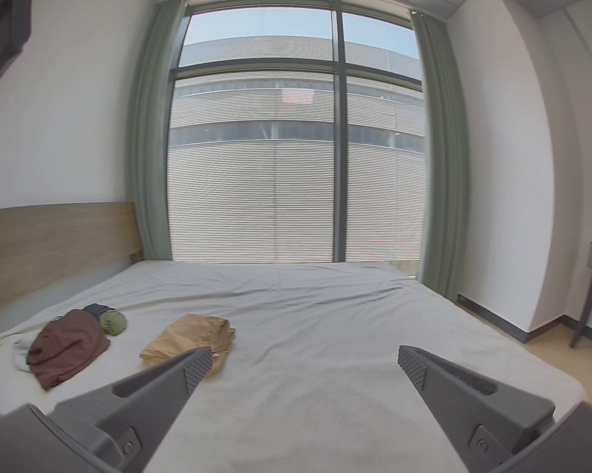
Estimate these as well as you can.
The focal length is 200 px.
[request] Check whether the spot at (394,264) lies at a greater depth than the spot at (200,320).
Options: No | Yes
[reply] Yes
[request] Please report the distance between the lens and the spot at (275,139).
Options: 36 feet | 19 feet | 10 feet | 5 feet
[reply] 5 feet
[request] distance camera the spot at (401,198)
Options: 10 feet | 5 feet
[reply] 5 feet
